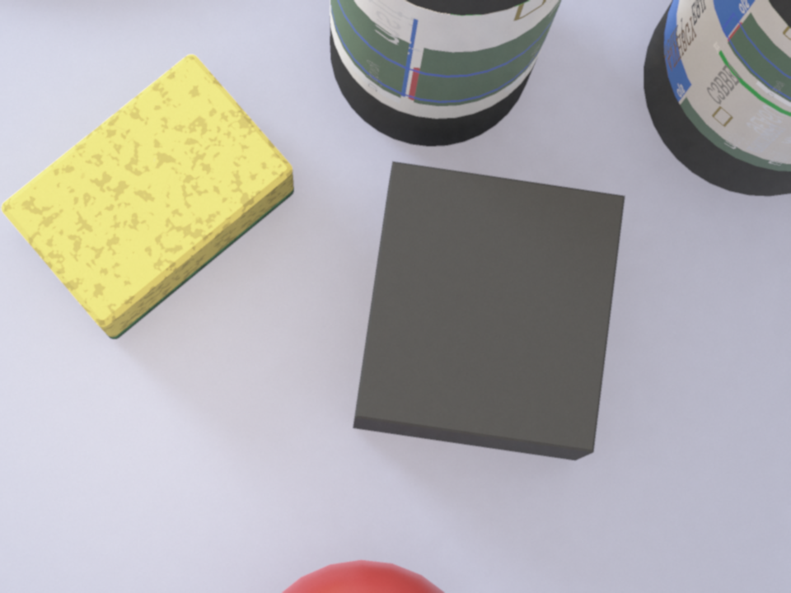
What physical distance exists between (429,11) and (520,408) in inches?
5.97

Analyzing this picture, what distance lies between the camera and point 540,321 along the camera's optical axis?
1.886 ft

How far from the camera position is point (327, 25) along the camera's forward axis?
0.63 m

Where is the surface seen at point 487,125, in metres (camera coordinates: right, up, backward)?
(0.034, 0.062, -0.620)

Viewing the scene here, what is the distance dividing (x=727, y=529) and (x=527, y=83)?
179 millimetres

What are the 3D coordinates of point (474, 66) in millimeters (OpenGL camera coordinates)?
(25, 72, -530)

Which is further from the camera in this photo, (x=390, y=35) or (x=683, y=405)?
(x=683, y=405)

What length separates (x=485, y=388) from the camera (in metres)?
0.57

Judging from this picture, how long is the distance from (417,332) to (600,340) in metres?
0.06

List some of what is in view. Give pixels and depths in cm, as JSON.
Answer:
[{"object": "sponge", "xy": [152, 196], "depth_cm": 58.5}]

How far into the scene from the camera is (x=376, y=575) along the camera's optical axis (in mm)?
548

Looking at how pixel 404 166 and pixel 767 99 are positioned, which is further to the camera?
pixel 404 166

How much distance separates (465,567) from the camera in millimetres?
604

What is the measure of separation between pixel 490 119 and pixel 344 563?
0.554 feet

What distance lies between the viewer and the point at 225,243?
23.91 inches

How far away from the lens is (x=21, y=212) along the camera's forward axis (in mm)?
582

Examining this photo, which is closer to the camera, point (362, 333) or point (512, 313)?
point (512, 313)

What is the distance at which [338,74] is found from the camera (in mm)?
617
